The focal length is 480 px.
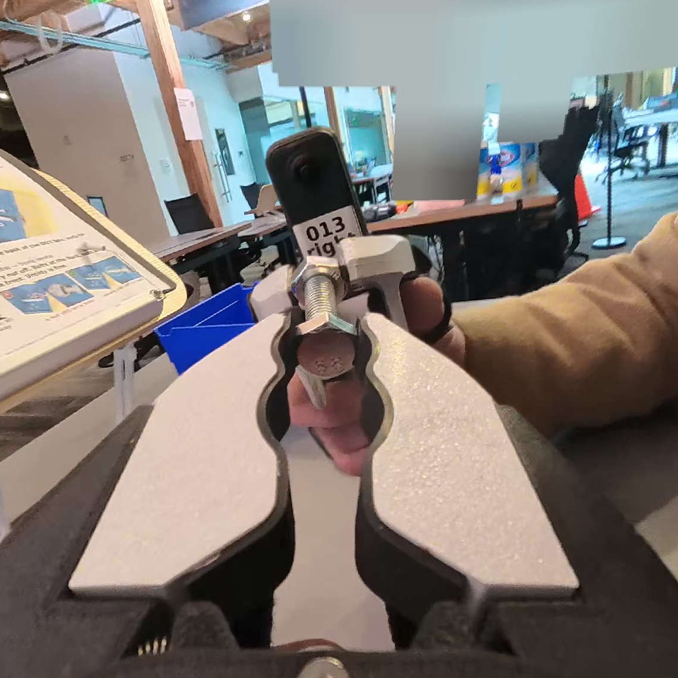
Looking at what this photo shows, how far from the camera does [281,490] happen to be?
0.244 ft

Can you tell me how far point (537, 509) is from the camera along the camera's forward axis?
0.238 ft

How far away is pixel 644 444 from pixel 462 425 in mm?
376

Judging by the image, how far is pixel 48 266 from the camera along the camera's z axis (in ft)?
1.334

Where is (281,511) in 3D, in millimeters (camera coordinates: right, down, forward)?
(-9, 26, 71)

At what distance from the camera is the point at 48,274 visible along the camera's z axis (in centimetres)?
40.1

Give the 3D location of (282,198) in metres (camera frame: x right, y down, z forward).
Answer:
(-0.034, -0.083, 0.287)

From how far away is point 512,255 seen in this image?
7.089 feet

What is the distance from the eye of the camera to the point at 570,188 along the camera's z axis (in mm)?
2517

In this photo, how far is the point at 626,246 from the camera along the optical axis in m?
3.750

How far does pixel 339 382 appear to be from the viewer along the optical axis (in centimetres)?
22.8

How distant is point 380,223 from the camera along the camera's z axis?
6.229 feet

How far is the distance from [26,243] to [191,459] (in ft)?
1.407

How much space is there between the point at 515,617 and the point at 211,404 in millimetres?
62

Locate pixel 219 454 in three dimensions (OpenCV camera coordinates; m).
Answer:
(-0.021, 0.020, 0.081)
